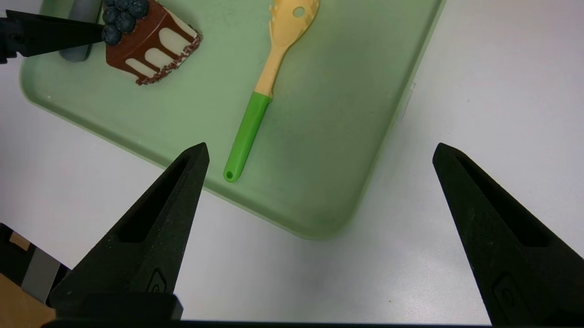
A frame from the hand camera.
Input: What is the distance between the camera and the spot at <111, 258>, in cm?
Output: about 6.8 cm
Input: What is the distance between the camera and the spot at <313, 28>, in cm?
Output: about 24.3 cm
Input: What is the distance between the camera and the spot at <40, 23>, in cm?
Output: about 24.6 cm
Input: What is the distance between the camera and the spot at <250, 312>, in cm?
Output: about 24.7 cm
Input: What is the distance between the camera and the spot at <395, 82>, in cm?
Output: about 22.4 cm
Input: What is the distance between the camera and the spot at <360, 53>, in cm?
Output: about 23.2 cm
